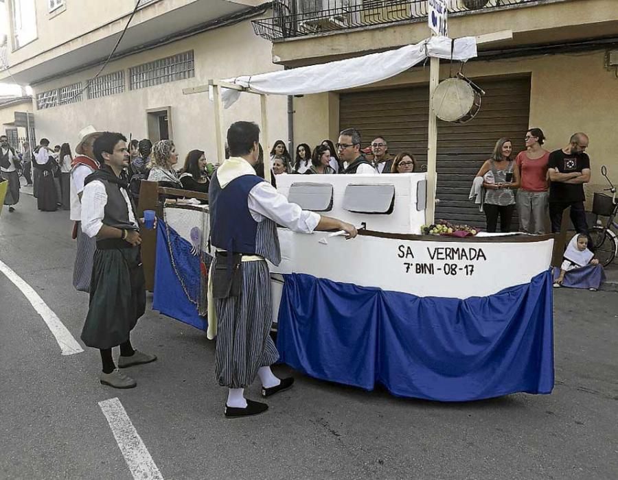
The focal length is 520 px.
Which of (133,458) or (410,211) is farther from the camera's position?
(410,211)

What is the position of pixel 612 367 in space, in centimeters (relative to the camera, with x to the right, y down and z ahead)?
(239, 100, 411)

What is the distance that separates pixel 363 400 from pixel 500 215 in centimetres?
493

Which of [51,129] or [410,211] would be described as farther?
[51,129]

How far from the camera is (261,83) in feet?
16.1

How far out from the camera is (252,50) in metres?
10.6

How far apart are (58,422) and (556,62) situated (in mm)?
7720

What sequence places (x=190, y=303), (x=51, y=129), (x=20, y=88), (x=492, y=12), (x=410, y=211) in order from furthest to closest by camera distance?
(x=20, y=88) → (x=51, y=129) → (x=492, y=12) → (x=190, y=303) → (x=410, y=211)

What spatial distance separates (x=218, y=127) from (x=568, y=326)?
3.99 meters

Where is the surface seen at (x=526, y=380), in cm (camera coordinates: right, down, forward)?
(138, 89, 333)

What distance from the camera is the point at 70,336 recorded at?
194 inches

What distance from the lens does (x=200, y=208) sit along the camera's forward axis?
14.9 ft

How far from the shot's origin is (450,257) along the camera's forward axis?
3.32 metres

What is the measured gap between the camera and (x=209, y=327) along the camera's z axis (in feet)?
12.2

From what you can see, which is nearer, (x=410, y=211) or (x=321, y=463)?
(x=321, y=463)

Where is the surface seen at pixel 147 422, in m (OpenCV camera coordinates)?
(-1.02, 1.16, 3.33)

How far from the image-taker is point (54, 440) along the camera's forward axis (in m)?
3.11

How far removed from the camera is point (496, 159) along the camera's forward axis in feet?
23.8

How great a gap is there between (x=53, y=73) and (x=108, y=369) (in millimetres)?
18627

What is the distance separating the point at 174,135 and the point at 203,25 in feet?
9.43

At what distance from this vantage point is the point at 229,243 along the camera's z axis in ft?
10.6

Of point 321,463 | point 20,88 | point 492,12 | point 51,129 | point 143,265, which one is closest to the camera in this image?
point 321,463

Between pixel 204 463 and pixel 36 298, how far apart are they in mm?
4285
